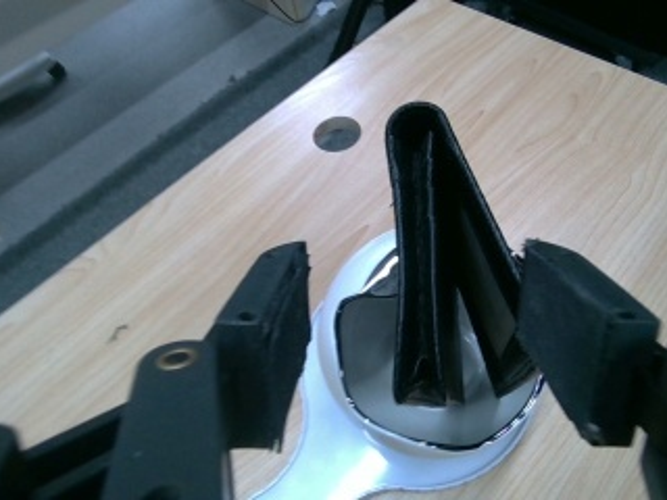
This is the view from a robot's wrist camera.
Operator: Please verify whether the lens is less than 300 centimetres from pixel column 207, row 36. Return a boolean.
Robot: true
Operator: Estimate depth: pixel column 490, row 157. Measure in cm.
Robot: 40.9 centimetres
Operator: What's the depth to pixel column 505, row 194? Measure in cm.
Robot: 38.6 centimetres
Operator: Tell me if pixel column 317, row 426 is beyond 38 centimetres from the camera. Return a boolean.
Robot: false
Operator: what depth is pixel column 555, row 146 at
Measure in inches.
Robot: 15.9 inches
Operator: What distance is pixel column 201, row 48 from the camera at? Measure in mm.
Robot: 1544 millimetres
